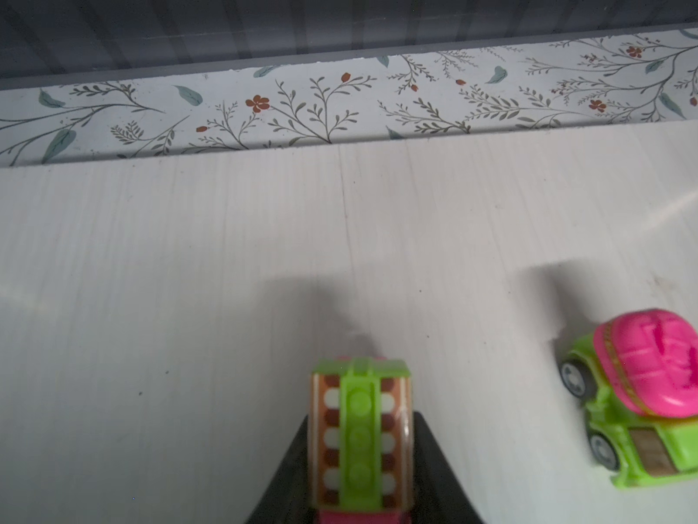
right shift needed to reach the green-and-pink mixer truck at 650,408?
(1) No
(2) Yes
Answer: 2
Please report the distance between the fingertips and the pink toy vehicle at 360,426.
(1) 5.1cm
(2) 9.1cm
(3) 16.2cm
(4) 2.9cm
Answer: 4
